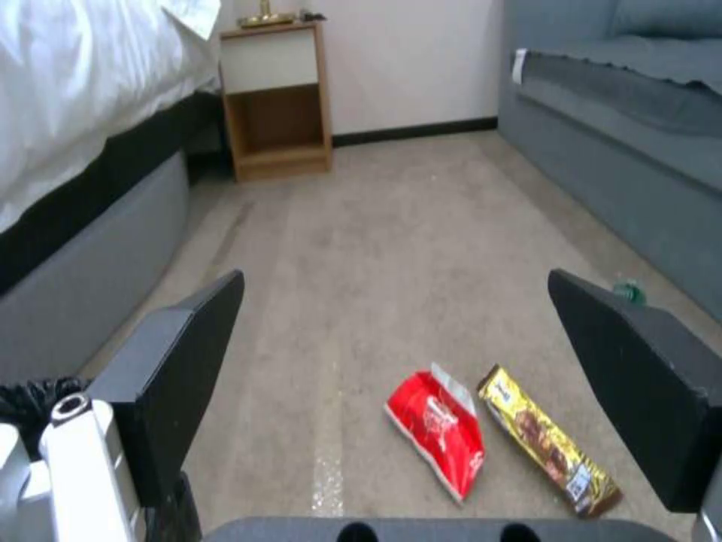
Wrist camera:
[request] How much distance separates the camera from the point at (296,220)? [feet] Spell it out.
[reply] four feet
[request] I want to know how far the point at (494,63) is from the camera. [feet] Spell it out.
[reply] six feet
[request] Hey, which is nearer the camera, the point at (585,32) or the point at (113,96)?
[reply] the point at (113,96)
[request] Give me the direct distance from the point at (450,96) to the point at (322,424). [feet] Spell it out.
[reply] five feet
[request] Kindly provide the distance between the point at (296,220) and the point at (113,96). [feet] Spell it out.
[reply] two feet
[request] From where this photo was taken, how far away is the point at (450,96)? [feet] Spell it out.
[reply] six feet
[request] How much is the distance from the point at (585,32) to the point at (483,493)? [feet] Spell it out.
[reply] five feet
